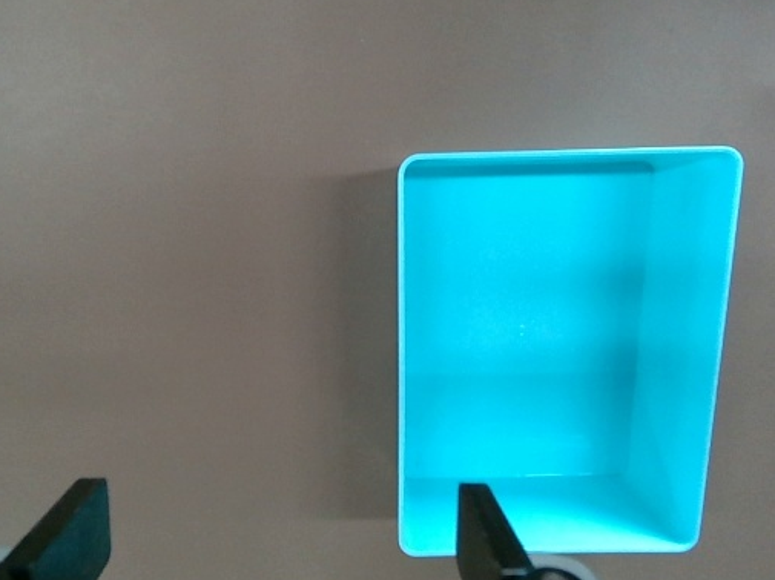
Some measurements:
Q1. What planar nudge makes the fingers point straight at the turquoise bin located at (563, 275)?
A1. 23 cm right, 2 cm up

